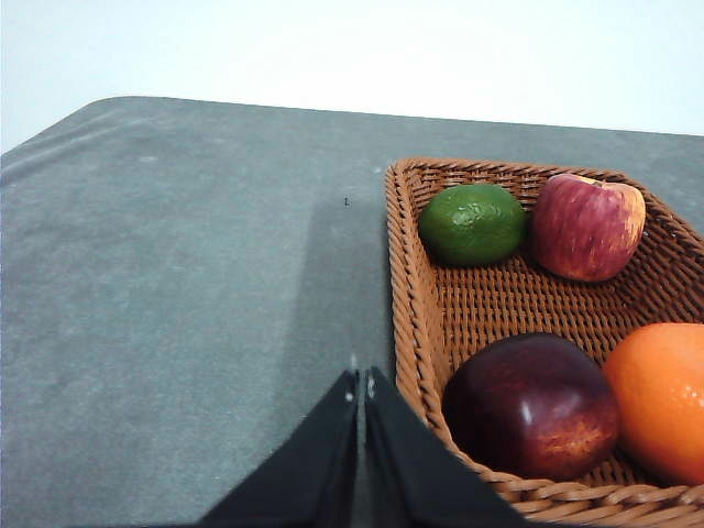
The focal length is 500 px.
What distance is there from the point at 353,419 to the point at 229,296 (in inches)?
9.94

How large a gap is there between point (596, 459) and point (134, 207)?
0.392 m

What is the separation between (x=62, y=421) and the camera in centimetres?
24.3

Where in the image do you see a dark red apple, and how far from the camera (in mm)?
(534, 404), 190 mm

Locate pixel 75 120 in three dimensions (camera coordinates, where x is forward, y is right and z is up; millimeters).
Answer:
(610, -353, 173)

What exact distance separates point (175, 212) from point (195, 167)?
101 mm

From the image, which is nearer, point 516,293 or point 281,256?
point 516,293

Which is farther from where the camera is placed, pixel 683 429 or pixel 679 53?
pixel 679 53

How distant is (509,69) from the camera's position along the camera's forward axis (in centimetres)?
69.4

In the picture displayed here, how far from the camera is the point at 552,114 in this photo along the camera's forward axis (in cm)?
72.8

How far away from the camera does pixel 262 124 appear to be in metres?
0.644

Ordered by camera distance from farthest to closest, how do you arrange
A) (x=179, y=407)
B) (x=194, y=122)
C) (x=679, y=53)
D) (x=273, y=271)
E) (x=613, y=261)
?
(x=679, y=53) > (x=194, y=122) > (x=273, y=271) > (x=613, y=261) > (x=179, y=407)

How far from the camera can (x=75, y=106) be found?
0.716 m

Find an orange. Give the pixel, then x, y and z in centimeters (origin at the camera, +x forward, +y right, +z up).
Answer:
(660, 399), at (20.4, 11.9, -5.5)

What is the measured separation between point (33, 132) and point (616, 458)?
832mm

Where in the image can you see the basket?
(440, 319)

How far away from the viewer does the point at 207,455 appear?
233 mm

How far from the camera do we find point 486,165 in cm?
39.5

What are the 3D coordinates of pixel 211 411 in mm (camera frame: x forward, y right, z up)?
(255, -79, -76)

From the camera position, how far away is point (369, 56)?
2.239 ft
